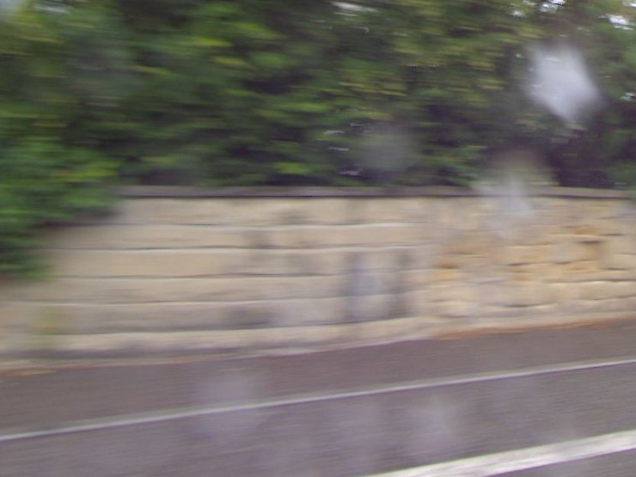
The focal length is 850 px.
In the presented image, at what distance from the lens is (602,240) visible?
7602mm

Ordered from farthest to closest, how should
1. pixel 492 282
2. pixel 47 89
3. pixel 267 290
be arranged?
pixel 492 282 → pixel 267 290 → pixel 47 89

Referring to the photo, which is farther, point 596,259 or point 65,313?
point 596,259

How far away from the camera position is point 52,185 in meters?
6.10

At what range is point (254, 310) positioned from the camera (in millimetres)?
6417

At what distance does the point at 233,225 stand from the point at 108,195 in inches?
33.3

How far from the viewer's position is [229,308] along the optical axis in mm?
6387

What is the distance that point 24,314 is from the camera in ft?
20.7

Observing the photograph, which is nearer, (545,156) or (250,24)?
(250,24)

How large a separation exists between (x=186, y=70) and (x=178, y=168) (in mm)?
671

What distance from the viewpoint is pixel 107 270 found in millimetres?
6302

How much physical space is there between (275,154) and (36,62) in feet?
5.68

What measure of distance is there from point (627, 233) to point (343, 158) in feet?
9.48

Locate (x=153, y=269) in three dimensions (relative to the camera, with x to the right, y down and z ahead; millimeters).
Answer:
(-1097, 196, 6318)

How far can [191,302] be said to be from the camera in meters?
6.36

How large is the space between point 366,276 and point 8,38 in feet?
9.51

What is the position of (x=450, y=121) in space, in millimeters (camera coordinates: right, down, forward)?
(1114, -950, 7098)

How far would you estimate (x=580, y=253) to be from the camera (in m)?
7.60

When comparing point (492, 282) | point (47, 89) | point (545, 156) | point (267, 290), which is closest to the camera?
point (47, 89)

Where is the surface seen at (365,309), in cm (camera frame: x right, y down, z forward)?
(39, 54, 676)

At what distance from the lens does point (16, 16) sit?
5.30m

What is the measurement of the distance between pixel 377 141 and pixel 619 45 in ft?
7.90
